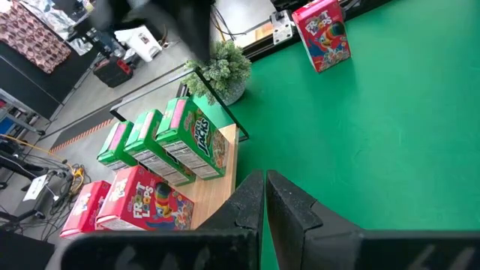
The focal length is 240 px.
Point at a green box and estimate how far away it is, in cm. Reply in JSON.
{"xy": [190, 138], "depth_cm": 33.9}
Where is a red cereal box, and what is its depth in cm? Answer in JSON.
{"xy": [80, 220], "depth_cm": 29.9}
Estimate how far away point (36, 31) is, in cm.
465.2
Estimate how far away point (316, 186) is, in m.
0.351
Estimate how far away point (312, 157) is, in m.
0.384
